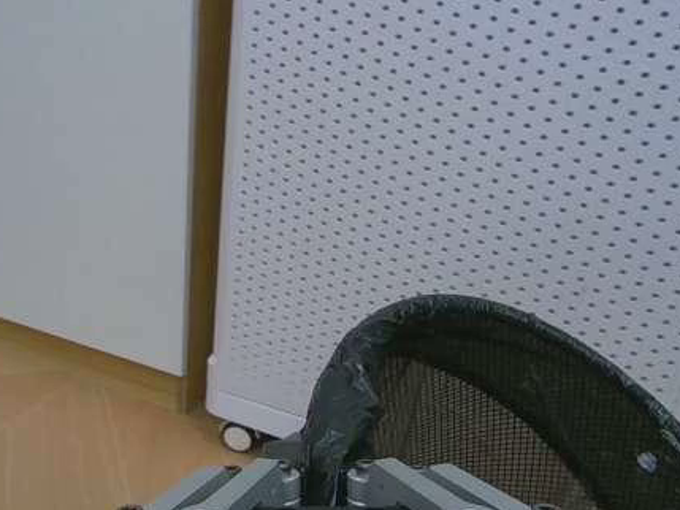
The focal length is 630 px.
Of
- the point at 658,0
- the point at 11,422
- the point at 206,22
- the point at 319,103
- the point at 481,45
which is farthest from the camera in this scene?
the point at 11,422

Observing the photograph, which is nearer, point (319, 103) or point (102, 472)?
point (319, 103)

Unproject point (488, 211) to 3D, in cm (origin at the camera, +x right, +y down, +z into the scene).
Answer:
(14.8, -4.2, 64.8)

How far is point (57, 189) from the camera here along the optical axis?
2.809 ft

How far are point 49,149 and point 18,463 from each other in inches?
16.80

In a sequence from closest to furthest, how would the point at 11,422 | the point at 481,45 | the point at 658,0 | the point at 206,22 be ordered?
1. the point at 658,0
2. the point at 481,45
3. the point at 206,22
4. the point at 11,422

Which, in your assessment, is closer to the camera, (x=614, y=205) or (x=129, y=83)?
(x=614, y=205)

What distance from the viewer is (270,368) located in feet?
2.582

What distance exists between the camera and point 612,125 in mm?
594

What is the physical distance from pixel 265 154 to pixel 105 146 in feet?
0.812

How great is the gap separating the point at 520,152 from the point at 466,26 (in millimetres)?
128

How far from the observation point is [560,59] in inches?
23.35

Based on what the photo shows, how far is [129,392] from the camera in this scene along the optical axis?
3.139 feet

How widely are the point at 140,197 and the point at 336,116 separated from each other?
0.304m

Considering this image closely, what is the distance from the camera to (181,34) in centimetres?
73.1

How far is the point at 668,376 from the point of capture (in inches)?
25.12

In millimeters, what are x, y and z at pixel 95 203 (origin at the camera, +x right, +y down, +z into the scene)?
(-336, -71, 841)

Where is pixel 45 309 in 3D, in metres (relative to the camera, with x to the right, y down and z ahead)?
(-0.460, 0.084, 0.933)

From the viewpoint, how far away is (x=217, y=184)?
818 mm

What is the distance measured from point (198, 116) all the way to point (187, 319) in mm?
272

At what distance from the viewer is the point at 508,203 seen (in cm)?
64.0

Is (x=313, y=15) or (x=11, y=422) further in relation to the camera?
(x=11, y=422)

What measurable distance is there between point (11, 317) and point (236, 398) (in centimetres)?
43.1
